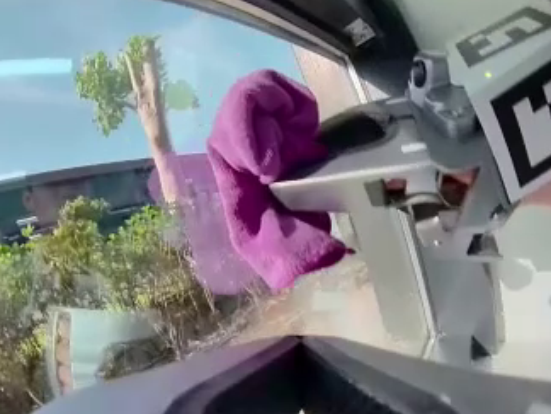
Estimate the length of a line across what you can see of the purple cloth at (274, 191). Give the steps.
Real size ~ 12.7 cm
Edges: (251, 74), (293, 281)
Apparent size = sqrt((293 - 251)**2 + (281 - 74)**2) = 211 px
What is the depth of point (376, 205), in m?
0.148
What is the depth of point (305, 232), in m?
0.161
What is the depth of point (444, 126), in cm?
12.3
